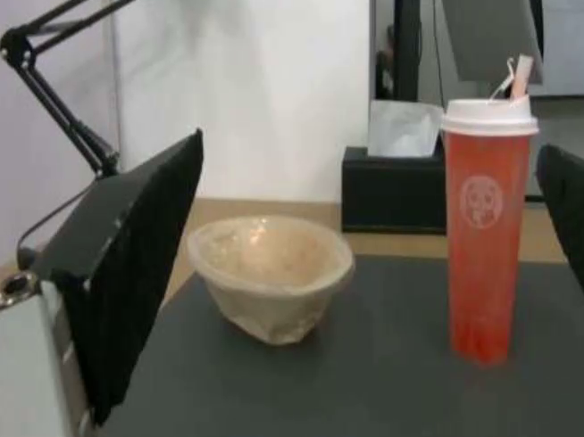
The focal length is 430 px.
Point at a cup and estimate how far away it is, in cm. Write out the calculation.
Pixel: (487, 231)
Opposite edges: (445, 212), (522, 209)
Size in pixels = sqrt((522 - 445)^2 + (212 - 209)^2) = 77 px
Real size ≈ 7.0 cm
Depth = focal length * real size / size in pixels = 430 * 7.0 / 77 = 39.1 cm
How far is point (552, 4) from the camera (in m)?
2.56
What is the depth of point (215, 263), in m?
0.50
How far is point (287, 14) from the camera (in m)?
0.87
